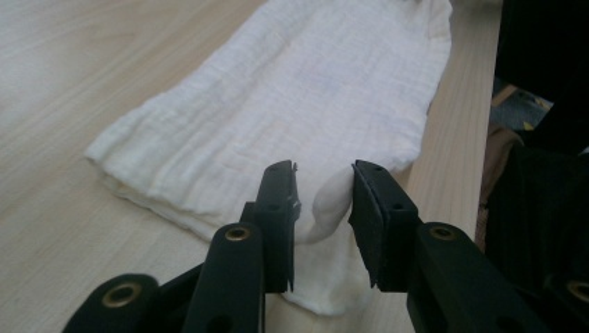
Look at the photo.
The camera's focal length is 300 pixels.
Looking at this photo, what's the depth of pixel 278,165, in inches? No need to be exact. 4 inches
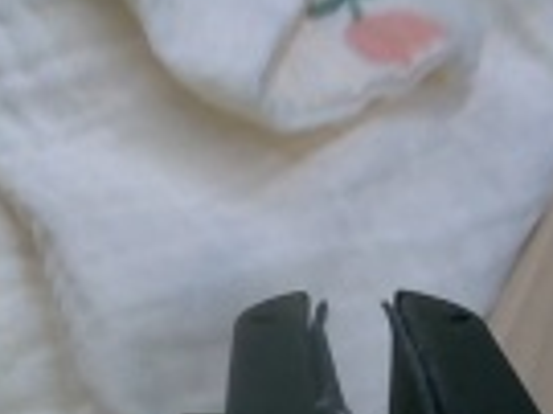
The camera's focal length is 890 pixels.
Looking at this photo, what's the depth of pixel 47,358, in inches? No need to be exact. 5 inches
